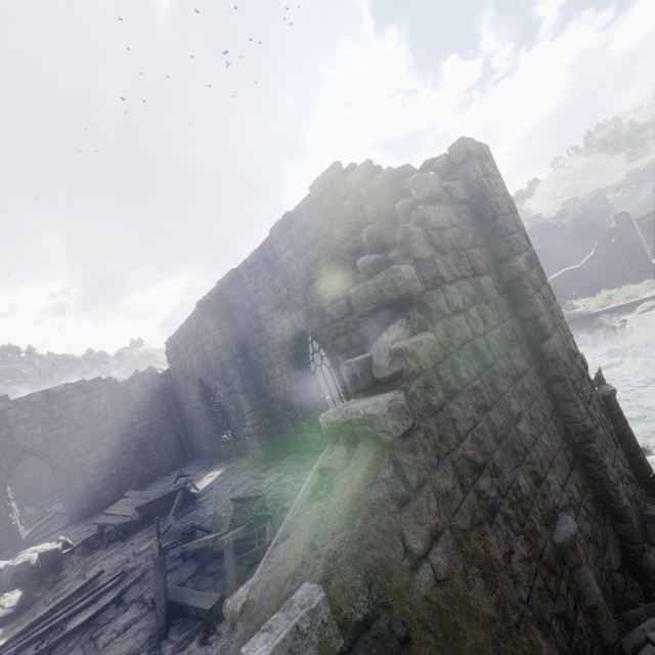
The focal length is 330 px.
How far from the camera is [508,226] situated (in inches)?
221

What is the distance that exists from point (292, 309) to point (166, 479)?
13.1 metres

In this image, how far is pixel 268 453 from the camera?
12.1 m

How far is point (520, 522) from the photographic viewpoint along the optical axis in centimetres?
370

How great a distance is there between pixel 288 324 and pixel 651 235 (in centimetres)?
3119

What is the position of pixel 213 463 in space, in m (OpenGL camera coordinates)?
(-5.74, -6.82, -16.47)

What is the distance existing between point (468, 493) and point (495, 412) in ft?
4.17

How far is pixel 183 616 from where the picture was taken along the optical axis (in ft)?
17.2

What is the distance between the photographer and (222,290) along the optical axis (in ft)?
40.7

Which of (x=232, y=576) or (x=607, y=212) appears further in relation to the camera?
(x=607, y=212)

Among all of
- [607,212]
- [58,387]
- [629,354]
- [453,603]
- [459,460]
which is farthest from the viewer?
[607,212]

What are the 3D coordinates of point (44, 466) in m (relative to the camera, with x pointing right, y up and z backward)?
(-19.47, -9.54, -22.53)

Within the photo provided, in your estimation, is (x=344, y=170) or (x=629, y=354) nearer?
(x=344, y=170)

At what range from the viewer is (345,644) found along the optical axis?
2031 millimetres

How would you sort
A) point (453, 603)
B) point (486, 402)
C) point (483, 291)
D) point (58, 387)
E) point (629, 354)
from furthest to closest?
point (629, 354)
point (58, 387)
point (483, 291)
point (486, 402)
point (453, 603)

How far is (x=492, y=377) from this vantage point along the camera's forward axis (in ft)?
14.3

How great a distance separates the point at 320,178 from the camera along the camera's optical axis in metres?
7.94

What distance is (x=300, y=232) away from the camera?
891 cm

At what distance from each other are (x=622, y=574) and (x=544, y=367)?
3205mm

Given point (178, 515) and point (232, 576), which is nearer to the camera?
point (232, 576)

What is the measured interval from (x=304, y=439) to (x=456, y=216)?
8745 mm

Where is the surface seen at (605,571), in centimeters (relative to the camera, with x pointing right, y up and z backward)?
(400, -351, -471)

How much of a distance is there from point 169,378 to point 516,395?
18919mm
